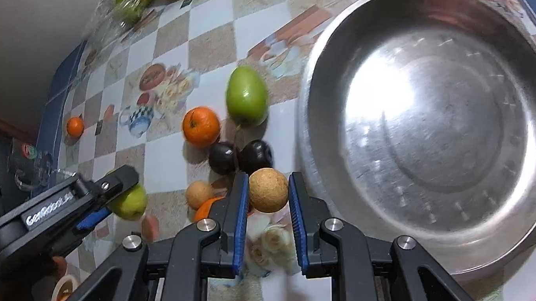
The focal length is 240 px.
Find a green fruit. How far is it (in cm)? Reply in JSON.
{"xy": [246, 96], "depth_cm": 18.8}
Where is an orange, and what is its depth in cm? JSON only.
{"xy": [200, 126], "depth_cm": 20.5}
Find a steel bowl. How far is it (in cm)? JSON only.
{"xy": [431, 125], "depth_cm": 15.5}
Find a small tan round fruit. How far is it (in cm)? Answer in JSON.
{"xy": [267, 185], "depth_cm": 12.5}
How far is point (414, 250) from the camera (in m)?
0.061
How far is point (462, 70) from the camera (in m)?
0.154
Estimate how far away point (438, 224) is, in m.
0.128
